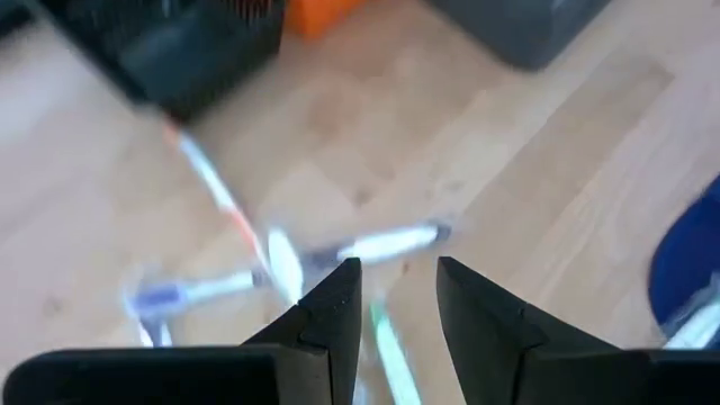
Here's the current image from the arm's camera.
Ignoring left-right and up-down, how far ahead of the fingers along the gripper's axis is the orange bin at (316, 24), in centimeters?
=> 19.0 centimeters
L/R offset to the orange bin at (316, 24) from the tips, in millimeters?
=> left 44 millimeters
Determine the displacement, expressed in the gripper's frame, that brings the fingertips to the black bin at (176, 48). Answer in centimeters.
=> left 14.2 centimeters, up 7.3 centimeters, forward 17.8 centimeters
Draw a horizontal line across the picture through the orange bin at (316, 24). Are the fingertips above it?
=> no
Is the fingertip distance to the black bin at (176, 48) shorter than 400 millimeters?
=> yes
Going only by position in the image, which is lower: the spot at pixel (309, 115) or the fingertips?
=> the fingertips
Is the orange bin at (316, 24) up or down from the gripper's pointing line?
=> up
